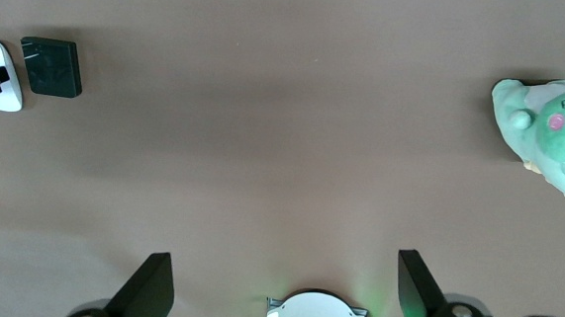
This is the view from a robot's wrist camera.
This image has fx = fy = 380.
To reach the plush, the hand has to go right.
